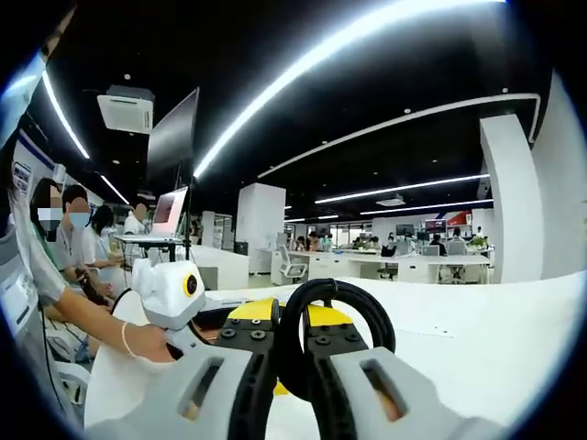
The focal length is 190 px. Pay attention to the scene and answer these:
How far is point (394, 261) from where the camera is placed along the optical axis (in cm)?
214.8

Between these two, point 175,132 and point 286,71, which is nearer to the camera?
point 175,132

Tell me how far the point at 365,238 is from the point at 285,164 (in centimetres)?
289.4

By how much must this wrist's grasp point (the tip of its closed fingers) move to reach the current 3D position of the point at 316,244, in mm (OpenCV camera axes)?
(582, 562, 4464)

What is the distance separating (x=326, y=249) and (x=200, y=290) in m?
4.40

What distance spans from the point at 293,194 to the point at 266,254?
1958 millimetres

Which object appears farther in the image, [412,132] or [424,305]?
[412,132]

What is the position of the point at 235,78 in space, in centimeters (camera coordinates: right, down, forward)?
(-69.2, -171.2, 183.7)

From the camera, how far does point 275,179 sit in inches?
200.27

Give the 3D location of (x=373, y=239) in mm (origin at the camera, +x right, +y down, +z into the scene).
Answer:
(2203, 573, 4891)

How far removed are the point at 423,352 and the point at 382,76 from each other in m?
2.44

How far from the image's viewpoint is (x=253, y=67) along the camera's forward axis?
5.505 feet

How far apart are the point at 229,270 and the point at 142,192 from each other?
191.91 inches

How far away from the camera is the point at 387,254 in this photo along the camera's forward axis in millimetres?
2836

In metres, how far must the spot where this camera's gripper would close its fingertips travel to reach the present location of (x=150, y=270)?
0.17

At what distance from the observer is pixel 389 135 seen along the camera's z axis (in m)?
2.66

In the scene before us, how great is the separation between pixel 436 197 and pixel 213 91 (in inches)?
232.28

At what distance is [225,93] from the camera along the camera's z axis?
81.82 inches

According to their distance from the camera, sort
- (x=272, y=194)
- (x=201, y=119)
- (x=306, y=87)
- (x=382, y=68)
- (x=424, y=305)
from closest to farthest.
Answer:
(x=424, y=305), (x=382, y=68), (x=306, y=87), (x=201, y=119), (x=272, y=194)

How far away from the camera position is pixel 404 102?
1868 mm

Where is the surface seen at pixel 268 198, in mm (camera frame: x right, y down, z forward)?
(-643, -543, 5209)

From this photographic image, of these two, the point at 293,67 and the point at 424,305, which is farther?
the point at 293,67

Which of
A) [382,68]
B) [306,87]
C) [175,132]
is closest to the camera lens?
[175,132]

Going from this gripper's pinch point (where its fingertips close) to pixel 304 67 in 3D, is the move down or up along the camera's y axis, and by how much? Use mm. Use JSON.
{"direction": "up", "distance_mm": 1569}

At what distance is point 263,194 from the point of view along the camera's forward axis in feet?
16.93

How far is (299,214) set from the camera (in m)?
5.59

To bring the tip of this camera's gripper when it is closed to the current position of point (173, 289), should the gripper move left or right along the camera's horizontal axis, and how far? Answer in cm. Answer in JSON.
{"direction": "left", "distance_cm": 13.2}
